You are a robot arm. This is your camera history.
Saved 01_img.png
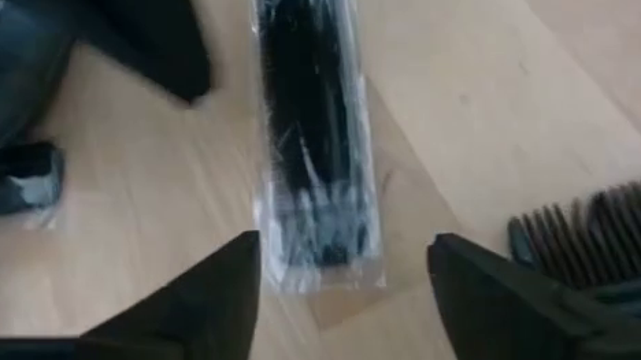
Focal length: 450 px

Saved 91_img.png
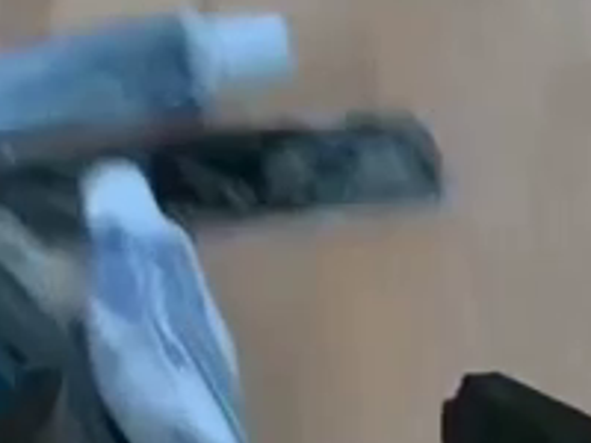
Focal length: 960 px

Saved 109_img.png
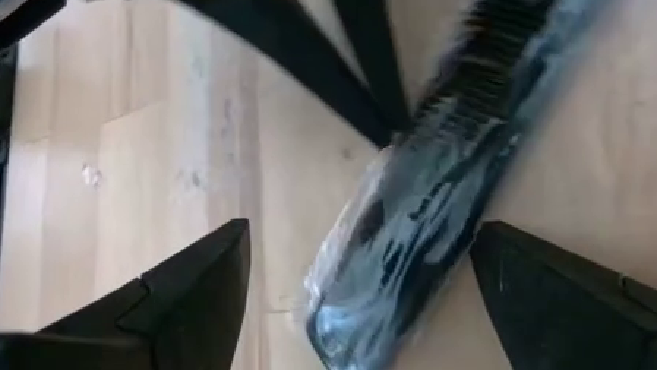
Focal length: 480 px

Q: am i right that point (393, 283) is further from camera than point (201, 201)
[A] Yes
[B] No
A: B
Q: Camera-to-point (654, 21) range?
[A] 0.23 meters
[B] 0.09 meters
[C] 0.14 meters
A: B
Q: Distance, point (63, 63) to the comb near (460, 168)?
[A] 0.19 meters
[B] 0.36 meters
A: A
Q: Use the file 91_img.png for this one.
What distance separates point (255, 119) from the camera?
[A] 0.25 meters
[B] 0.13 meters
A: A
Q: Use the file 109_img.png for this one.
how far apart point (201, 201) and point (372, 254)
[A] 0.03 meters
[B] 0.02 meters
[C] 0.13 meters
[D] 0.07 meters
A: D
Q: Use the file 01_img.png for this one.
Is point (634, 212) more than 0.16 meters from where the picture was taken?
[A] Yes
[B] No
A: B
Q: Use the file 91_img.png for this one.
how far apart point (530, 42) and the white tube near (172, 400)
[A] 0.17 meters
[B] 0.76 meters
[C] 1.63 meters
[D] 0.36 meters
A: A
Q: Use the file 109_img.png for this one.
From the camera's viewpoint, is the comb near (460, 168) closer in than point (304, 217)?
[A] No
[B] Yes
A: B
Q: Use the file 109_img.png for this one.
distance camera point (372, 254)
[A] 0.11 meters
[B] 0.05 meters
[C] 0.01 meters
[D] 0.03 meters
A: A
